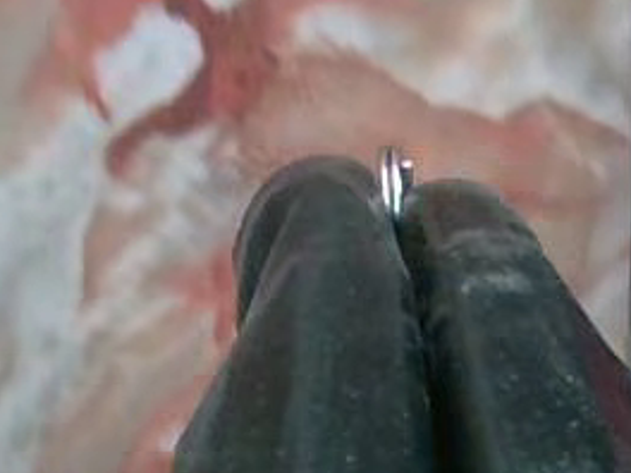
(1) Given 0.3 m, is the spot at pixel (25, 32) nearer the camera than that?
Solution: Yes
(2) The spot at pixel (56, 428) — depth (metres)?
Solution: 0.269 m
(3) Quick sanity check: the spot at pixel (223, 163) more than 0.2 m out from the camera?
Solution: Yes
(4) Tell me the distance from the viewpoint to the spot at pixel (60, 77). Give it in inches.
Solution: 9.0 in
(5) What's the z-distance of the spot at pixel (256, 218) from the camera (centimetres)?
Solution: 9.7 cm
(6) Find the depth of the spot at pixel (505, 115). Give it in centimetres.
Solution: 31.6 cm
